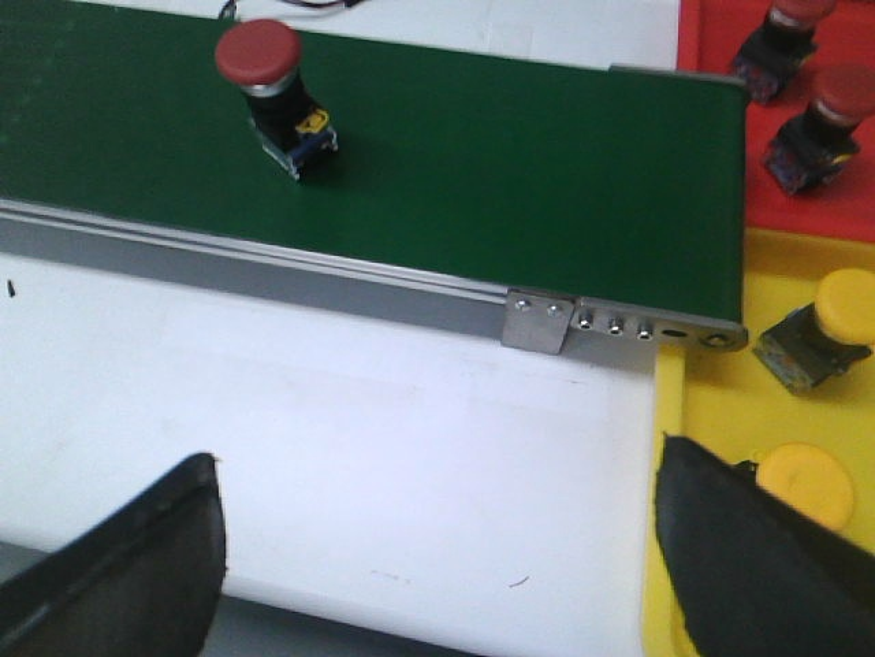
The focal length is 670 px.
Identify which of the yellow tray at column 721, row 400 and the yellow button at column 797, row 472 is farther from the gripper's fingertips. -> The yellow tray.
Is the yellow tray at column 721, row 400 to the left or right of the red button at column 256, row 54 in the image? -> Right.
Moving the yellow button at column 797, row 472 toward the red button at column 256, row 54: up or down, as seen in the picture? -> Up.
